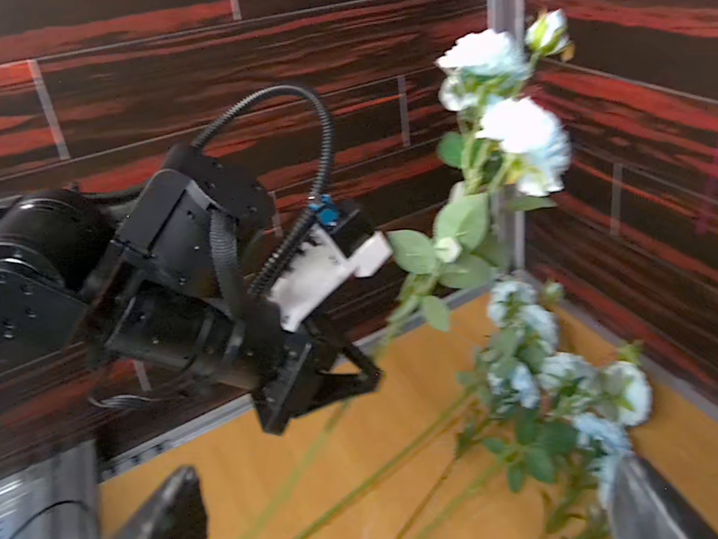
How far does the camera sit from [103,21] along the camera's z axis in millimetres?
615

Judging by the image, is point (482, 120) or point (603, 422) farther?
point (603, 422)

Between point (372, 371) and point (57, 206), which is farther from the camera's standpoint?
point (372, 371)

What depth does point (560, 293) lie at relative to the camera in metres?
0.87

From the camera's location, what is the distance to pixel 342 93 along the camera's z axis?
78.2 centimetres

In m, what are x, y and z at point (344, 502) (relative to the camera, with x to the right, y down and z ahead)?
(-0.014, 0.254, 0.706)

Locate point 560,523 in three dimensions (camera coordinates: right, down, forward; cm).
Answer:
(22.4, 25.6, 63.5)

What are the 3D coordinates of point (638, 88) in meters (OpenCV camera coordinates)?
(0.363, -0.218, 0.658)

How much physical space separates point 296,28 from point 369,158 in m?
0.22

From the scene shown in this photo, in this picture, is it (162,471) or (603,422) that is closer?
(603,422)

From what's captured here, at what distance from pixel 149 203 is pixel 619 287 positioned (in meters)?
0.72

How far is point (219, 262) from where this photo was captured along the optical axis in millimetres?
333

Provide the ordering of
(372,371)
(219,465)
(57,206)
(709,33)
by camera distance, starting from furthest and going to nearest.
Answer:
1. (219,465)
2. (709,33)
3. (372,371)
4. (57,206)

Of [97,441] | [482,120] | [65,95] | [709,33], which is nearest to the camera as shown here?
[482,120]

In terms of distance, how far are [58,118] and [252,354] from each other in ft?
1.46

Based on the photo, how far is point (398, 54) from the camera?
31.22 inches

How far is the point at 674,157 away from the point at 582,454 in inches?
14.09

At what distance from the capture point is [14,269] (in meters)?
0.32

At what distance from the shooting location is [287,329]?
0.39 metres

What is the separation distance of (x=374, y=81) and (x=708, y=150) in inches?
17.85

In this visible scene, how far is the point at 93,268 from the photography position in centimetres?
32.8

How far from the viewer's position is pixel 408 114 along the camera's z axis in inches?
33.33

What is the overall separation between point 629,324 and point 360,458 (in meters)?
0.44
